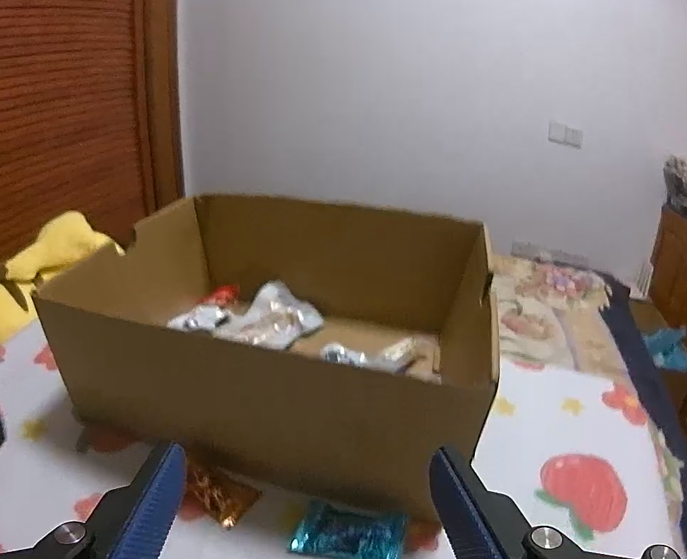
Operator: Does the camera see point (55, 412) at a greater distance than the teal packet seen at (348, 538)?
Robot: yes
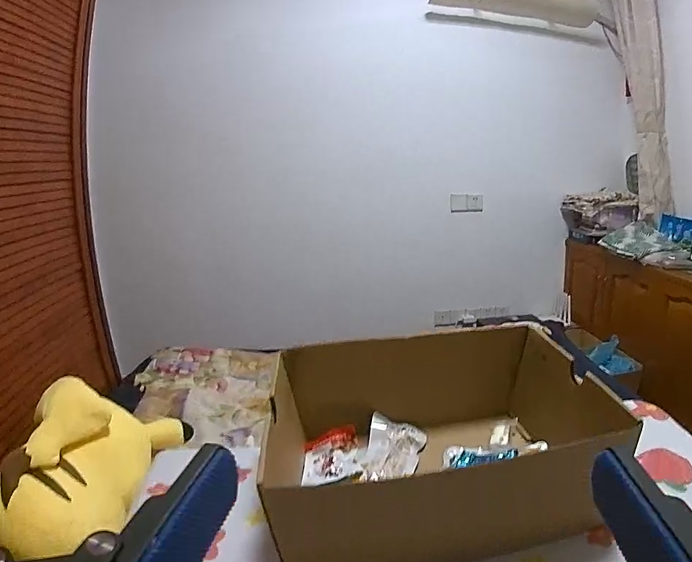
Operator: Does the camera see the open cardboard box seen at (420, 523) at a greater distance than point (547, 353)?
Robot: no
